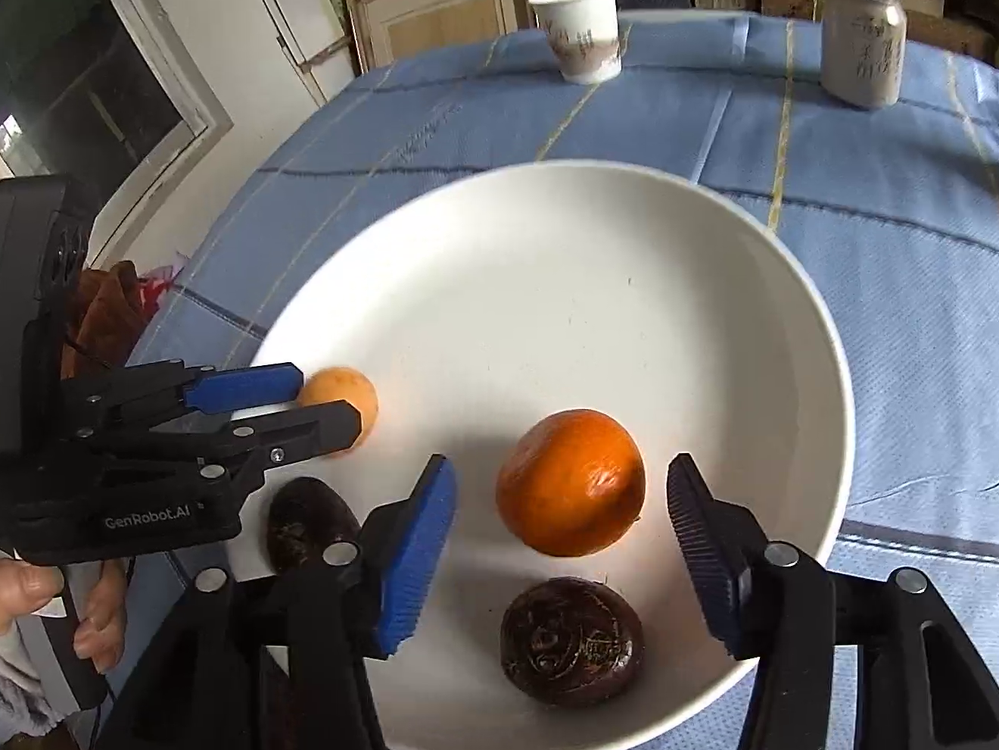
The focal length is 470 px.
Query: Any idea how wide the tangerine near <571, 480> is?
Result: 4.3 cm
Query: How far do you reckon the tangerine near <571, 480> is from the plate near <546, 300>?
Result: 11.0 cm
